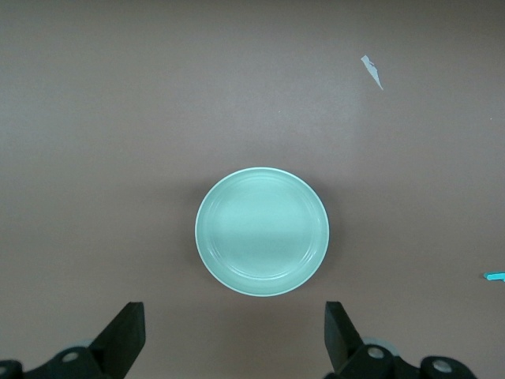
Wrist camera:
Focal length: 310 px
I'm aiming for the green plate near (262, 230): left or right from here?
Right
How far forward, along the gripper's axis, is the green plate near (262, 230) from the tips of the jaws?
Around 12.3in
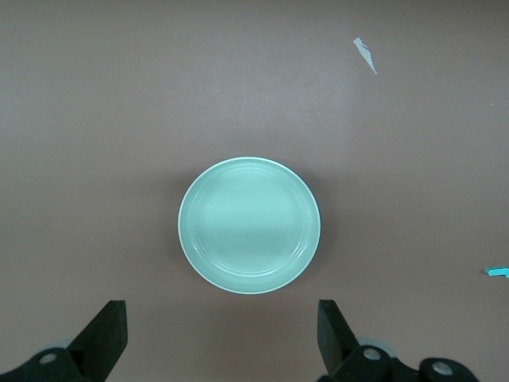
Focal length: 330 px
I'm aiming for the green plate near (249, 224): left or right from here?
Right
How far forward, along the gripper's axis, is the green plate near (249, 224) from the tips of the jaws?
Around 12.2in
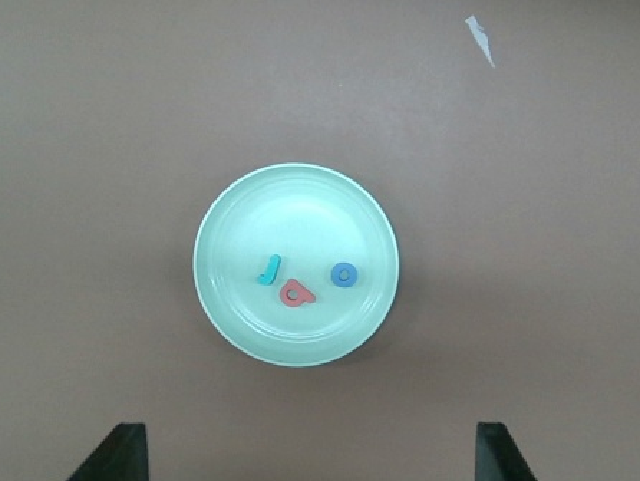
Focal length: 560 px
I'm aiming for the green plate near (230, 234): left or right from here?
Left
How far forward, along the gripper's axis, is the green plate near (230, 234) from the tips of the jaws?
Around 15.5in
